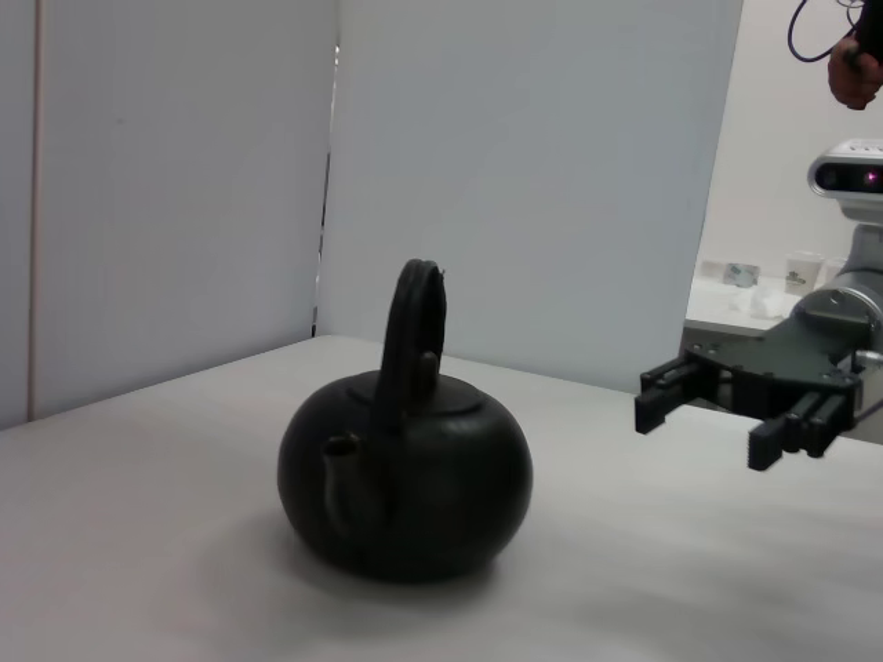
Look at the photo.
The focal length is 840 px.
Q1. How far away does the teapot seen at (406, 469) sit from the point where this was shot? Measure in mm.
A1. The teapot seen at (406, 469) has a depth from the camera of 387 millimeters.

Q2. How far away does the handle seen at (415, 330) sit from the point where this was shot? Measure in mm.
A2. The handle seen at (415, 330) has a depth from the camera of 397 millimeters.

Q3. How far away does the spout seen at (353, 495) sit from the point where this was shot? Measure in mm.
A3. The spout seen at (353, 495) has a depth from the camera of 354 millimeters.

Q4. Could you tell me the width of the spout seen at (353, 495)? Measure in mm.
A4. The spout seen at (353, 495) is roughly 24 millimeters across.

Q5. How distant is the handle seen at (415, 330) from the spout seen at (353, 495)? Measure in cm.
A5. The distance of the spout seen at (353, 495) from the handle seen at (415, 330) is about 8.6 centimeters.

